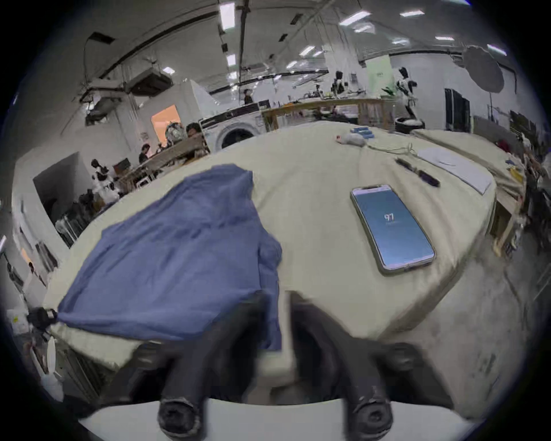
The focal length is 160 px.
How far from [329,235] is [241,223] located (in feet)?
0.418

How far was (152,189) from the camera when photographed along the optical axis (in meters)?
0.716

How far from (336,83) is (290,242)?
4629 mm

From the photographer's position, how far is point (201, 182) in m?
0.397

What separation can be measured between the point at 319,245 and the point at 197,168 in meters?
0.743

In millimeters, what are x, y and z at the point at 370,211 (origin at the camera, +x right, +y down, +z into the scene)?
(127, -13, 194)

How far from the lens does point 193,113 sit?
4.678m

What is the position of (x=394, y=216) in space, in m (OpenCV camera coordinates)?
(0.154, -0.006, 0.175)

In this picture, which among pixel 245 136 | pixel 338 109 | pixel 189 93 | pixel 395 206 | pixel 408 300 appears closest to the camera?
pixel 408 300

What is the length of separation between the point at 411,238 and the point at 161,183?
101.9cm

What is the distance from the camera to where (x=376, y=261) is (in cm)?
14.6

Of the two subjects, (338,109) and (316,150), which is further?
(338,109)

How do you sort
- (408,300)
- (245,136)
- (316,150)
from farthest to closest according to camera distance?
(245,136) > (316,150) > (408,300)

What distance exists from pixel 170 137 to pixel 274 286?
1969 mm

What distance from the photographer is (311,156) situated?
0.422 m

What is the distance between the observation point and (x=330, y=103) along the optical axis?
1371 millimetres

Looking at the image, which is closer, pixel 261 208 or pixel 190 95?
pixel 261 208

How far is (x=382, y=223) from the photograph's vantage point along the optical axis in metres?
0.173

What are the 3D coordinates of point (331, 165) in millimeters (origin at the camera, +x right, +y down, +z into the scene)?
(129, -128, 348)

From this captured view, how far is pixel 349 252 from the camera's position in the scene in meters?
0.166

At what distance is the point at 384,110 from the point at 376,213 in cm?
242.6

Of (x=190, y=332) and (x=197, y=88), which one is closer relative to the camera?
(x=190, y=332)

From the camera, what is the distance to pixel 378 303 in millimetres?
114
